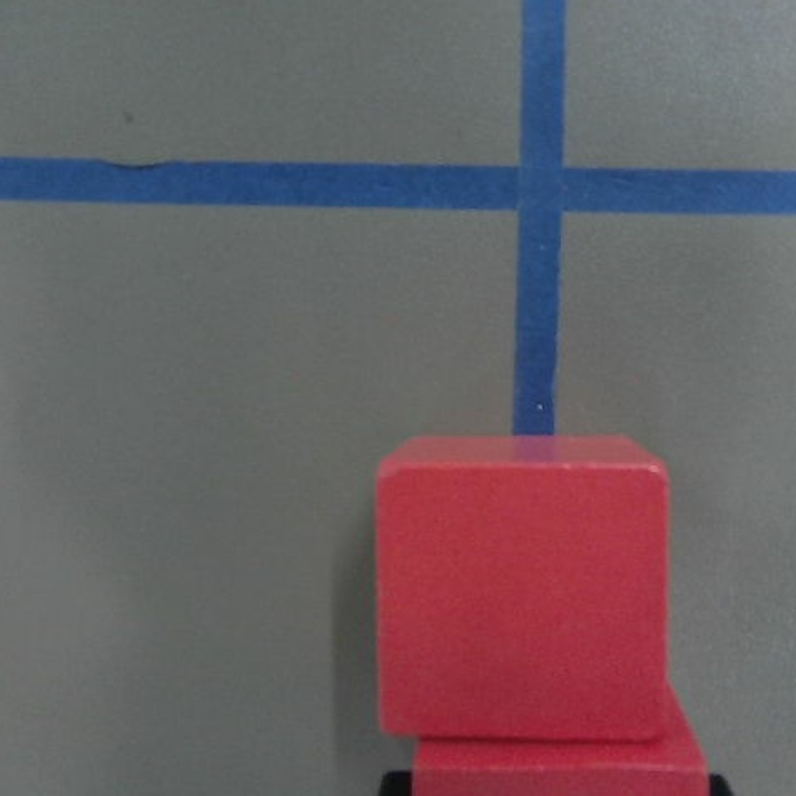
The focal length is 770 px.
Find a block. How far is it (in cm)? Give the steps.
Position in the image: (523, 544)
Endpoints: (379, 589), (665, 589)
Size in pixels = 665 - 379 = 286 px
Real size ≈ 4.9 cm
Distance from the camera = focal length * real size / size in pixels = 770 * 4.9 / 286 = 13.2 cm
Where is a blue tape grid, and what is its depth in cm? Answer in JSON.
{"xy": [541, 187], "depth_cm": 17.9}
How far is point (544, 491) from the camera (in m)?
0.131
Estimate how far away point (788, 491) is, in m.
0.182
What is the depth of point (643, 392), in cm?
18.1
